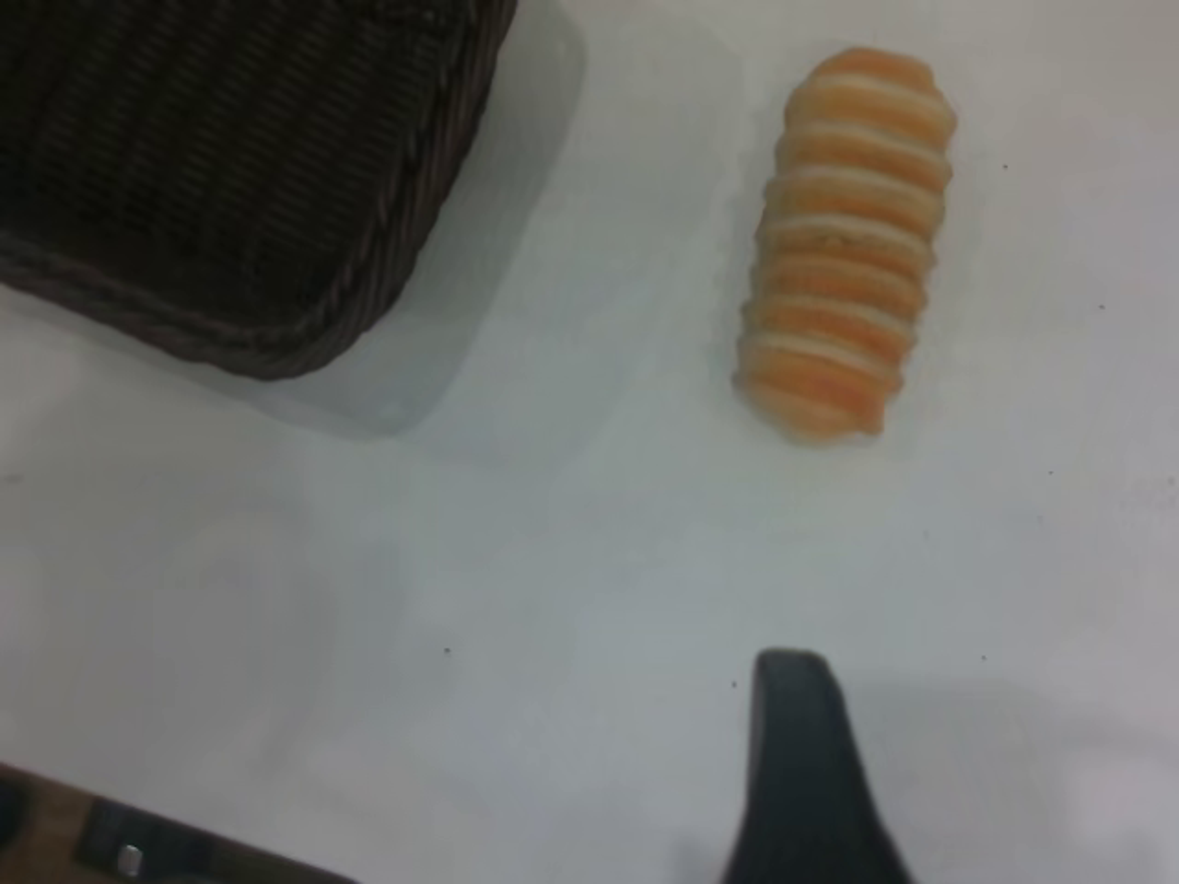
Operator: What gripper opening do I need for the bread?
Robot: 6.3 cm, roughly.
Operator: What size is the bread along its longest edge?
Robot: 14.8 cm end to end.
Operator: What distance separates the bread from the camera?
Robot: The bread sits about 39.4 cm away.
